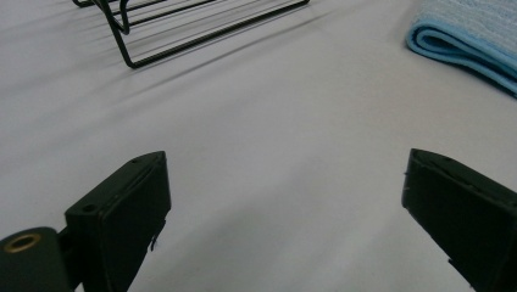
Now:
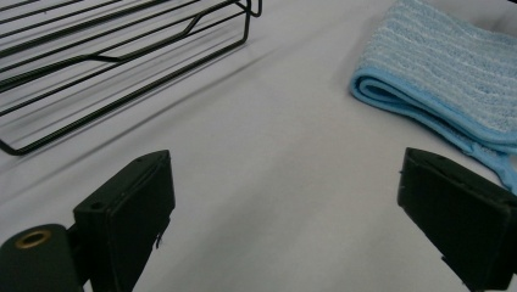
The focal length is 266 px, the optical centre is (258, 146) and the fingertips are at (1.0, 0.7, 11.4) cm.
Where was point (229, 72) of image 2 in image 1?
[297, 23]
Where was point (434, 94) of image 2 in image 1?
[490, 41]
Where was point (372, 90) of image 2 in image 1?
[428, 42]
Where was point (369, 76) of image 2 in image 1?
[427, 27]
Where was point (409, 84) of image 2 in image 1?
[466, 32]
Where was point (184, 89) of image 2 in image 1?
[260, 33]
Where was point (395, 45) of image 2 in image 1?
[449, 6]
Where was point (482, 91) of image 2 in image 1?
out of view
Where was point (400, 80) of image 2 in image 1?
[458, 29]
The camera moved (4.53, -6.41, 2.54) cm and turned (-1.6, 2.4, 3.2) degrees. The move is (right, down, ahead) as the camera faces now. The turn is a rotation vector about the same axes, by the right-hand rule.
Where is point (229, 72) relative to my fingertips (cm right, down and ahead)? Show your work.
Same point in image 1: (297, 23)
Lens distortion: small
Corrected for the turn = (297, 23) rotated by (1.6, -2.4, -3.2) degrees = (279, 13)
Shift in y = 13 - 72 = -59 px
Pixels from centre = 13 - 146 = -133 px
Depth = (focal length · move down - pixels from centre · move ahead) / shift = (266 · (-6.41) - (-133) · 2.54) / (-59) = (-1705.06 - (-337.82)) / (-59) = -1367.24 / (-59) = 23.2 cm
Right of the camera = (x - centre x) · depth / focal length = (229 - 258) · 23.2 / 266 = -2.5 cm
Down from the camera = (y - centre y) · depth / focal length = (72 - 146) · 23.2 / 266 = -6.5 cm
Offset = (right, down, depth) - fingertips = (-2.5, -6.5, 23.2) - (1.0, 0.7, 11.4) = (-3.5, -7.2, 11.8) cm
Is that point where the fingertips would close? no
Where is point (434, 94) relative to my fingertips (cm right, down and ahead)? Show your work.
Same point in image 1: (490, 41)
Lens distortion: small
Corrected for the turn = (490, 41) rotated by (1.6, -2.4, -3.2) degrees = (467, 24)
Shift in y = 24 - 94 = -70 px
Pixels from centre = 24 - 146 = -122 px
Depth = (focal length · move down - pixels from centre · move ahead) / shift = (266 · (-6.41) - (-122) · 2.54) / (-70) = (-1705.06 - (-309.88)) / (-70) = -1395.18 / (-70) = 19.9 cm
Right of the camera ≈ 13.3 cm
Down from the camera ≈ -4.0 cm
Offset = (right, down, depth) - fingertips = (13.3, -4.0, 19.9) - (1.0, 0.7, 11.4) = (12.3, -4.7, 8.5) cm
Is that point where the fingertips would close? no
